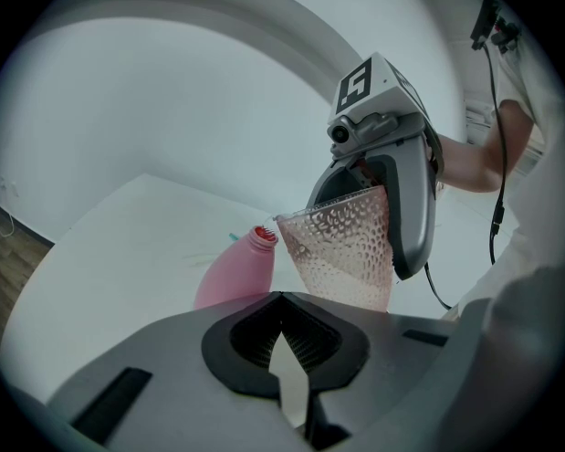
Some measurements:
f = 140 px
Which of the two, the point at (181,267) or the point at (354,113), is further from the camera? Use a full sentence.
Between the point at (181,267) and the point at (354,113), the greater distance from the camera belongs to the point at (181,267).

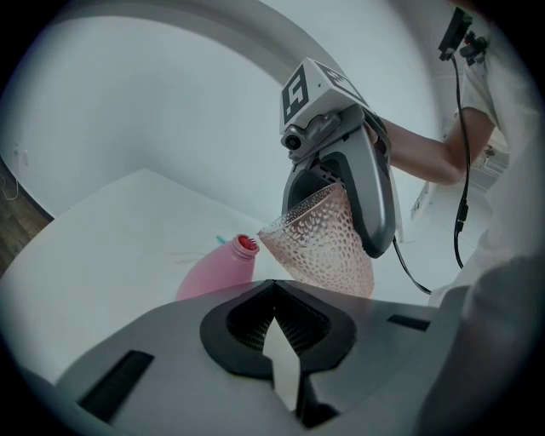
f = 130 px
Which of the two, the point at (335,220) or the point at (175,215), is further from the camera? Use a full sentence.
Between the point at (335,220) and the point at (175,215), the greater distance from the camera belongs to the point at (175,215).

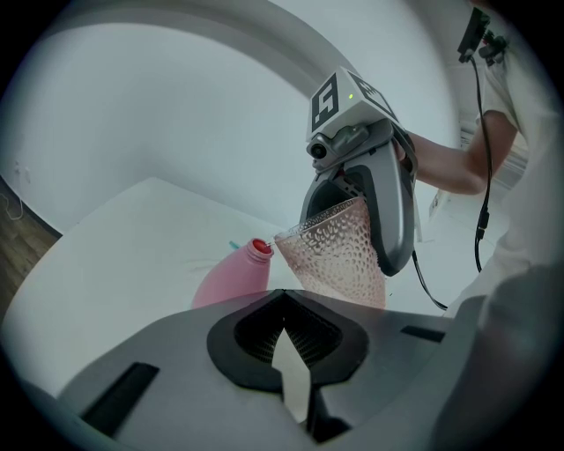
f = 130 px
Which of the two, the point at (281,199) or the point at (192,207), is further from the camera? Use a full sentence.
Between the point at (281,199) and the point at (192,207), the greater distance from the camera belongs to the point at (281,199).

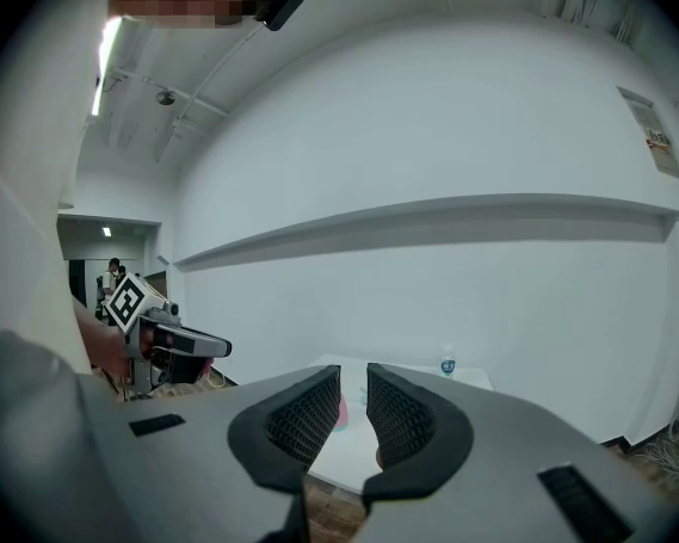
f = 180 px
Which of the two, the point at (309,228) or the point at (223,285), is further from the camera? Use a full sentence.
Between the point at (309,228) and the point at (223,285), the greater distance from the camera belongs to the point at (223,285).

